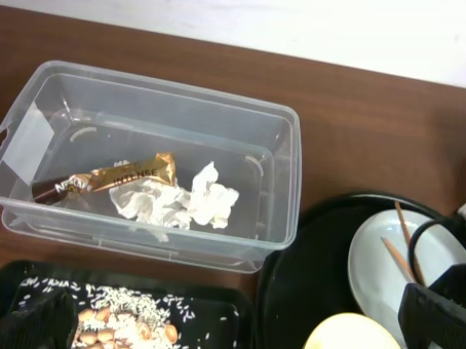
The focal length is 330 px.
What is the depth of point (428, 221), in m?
0.469
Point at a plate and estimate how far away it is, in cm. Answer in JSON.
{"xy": [378, 280], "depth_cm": 43.8}
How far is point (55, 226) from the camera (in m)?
0.375
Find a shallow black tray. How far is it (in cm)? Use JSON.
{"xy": [214, 302], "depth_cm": 39.4}
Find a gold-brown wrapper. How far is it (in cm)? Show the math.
Position in the image: (156, 168)
Opposite edges: (32, 189), (175, 167)
Size in the image = sqrt((175 - 32)^2 + (189 - 167)^2) = 145 px
Actual size: about 16.5 cm
Depth = focal length * actual size / size in the image = 330 * 16.5 / 145 = 37.6 cm
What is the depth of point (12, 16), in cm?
55.7
